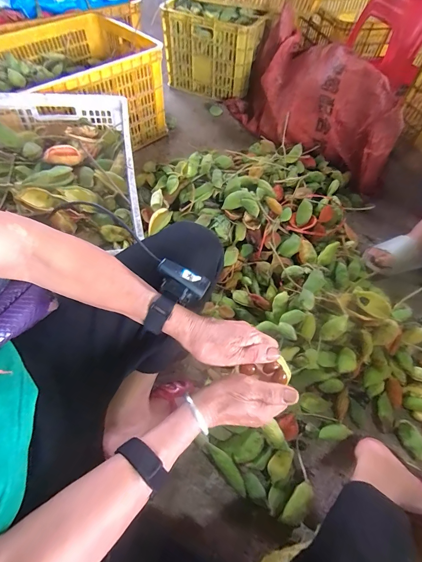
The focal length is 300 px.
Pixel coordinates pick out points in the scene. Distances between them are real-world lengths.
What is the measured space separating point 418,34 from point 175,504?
1720mm

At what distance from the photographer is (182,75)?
1.498 m

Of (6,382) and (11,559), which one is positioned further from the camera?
(6,382)

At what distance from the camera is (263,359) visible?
0.381 m

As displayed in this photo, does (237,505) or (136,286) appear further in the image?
(237,505)

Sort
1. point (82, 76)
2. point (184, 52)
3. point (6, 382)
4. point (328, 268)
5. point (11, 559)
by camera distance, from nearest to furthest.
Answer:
1. point (11, 559)
2. point (6, 382)
3. point (328, 268)
4. point (82, 76)
5. point (184, 52)

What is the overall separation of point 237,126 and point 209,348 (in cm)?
132.7

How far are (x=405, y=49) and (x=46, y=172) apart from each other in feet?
4.755

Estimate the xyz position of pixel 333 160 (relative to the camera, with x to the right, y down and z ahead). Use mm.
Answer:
(465, -458, 1134)

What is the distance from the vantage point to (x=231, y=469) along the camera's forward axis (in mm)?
599

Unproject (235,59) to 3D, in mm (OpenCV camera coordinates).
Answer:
(110, -999, 1344)

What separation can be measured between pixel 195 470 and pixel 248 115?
4.611 ft

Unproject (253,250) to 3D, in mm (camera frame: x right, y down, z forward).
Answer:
(125, -90, 878)

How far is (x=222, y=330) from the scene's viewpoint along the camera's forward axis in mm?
385

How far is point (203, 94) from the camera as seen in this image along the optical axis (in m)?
1.523

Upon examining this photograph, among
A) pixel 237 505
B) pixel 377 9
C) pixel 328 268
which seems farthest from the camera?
pixel 377 9

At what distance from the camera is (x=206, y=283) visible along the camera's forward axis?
41.1cm

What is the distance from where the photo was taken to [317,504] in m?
0.602

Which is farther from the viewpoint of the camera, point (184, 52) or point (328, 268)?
point (184, 52)

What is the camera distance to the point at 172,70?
4.905 feet

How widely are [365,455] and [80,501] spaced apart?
54.3 centimetres

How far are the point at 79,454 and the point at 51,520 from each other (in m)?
0.270

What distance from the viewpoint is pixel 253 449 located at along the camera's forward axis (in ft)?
2.053
